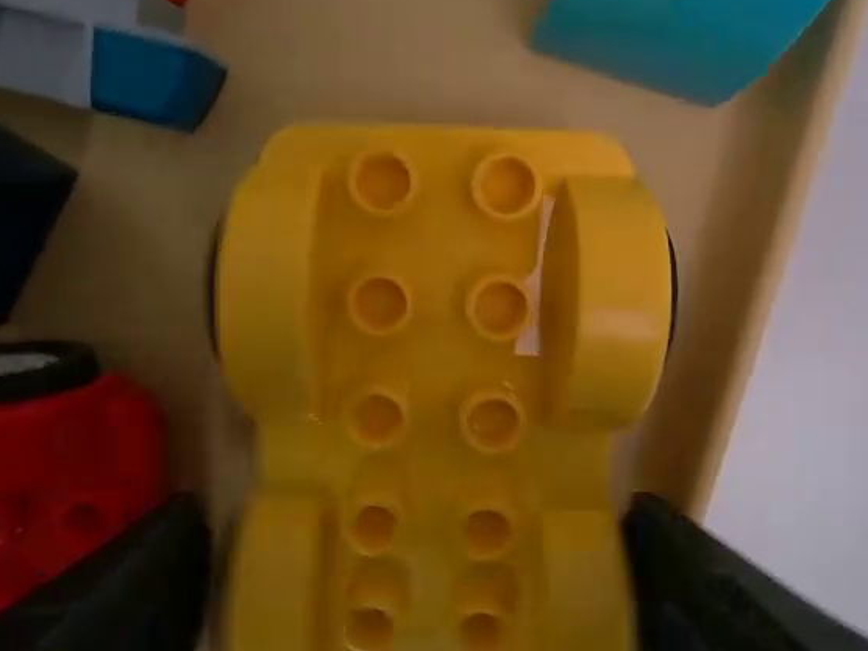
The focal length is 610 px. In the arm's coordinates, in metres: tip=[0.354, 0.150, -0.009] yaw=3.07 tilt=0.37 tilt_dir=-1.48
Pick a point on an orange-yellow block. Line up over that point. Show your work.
Orange-yellow block: at (444, 297)
Going straight down, the gripper lands at: (409, 528)
Offset right in the picture ≈ 0.005 m
Offset up in the picture ≈ 0.037 m
Picture right, in the arm's axes = (cos(yaw), sin(yaw)) = (cos(3.07), sin(3.07)) = (-0.997, 0.072)
Picture up, in the arm's axes = (-sin(yaw), cos(yaw)) = (-0.072, -0.997)
Move = offset right × picture right + offset up × picture up = 0.005 × (-0.997, 0.072) + 0.037 × (-0.072, -0.997) = (-0.008, -0.037) m
New position = tip + move = (0.354, 0.150) + (-0.008, -0.037) = (0.346, 0.113) m
Length of the move = √((-0.008)² + (-0.037)²) = 0.038 m
Lined up to begin with (within 0.02 m)? 0.038 ≥ 0.02, so no
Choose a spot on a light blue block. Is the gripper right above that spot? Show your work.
Light blue block: at (679, 11)
Going straight down, the gripper lands at: (409, 528)
Offset right in the picture ≈ 0.038 m
Offset up in the picture ≈ 0.076 m
Picture right, in the arm's axes = (cos(yaw), sin(yaw)) = (cos(3.07), sin(3.07)) = (-0.997, 0.072)
Picture up, in the arm's axes = (-sin(yaw), cos(yaw)) = (-0.072, -0.997)
Move = offset right × picture right + offset up × picture up = 0.038 × (-0.997, 0.072) + 0.076 × (-0.072, -0.997) = (-0.043, -0.073) m
New position = tip + move = (0.354, 0.150) + (-0.043, -0.073) = (0.311, 0.077) m
Length of the move = √((-0.043)² + (-0.073)²) = 0.085 m
Lined up (within 0.02 m)? 0.085 ≥ 0.02, so no
